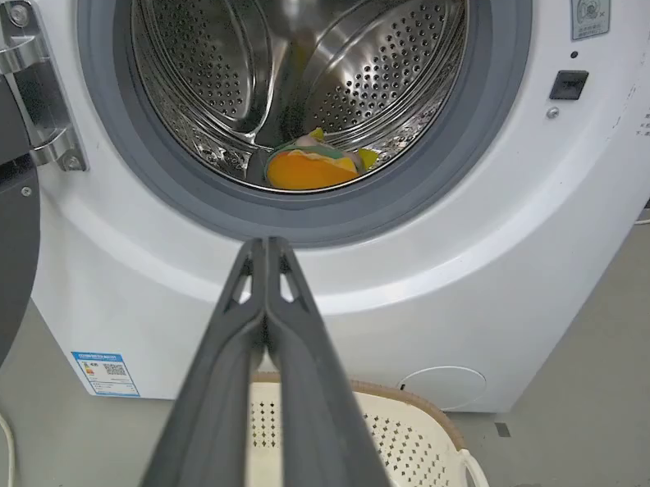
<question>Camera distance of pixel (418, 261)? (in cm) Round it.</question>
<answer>43 centimetres.</answer>
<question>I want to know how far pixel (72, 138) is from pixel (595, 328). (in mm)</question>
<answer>864 millimetres.</answer>
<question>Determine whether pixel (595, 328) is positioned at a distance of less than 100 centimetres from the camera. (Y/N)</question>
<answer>Y.</answer>
